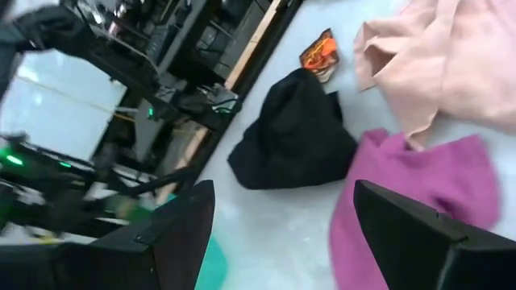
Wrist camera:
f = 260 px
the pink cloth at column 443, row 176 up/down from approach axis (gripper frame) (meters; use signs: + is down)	0.056
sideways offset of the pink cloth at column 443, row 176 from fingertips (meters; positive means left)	-0.159
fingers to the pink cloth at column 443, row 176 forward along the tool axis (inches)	4.9
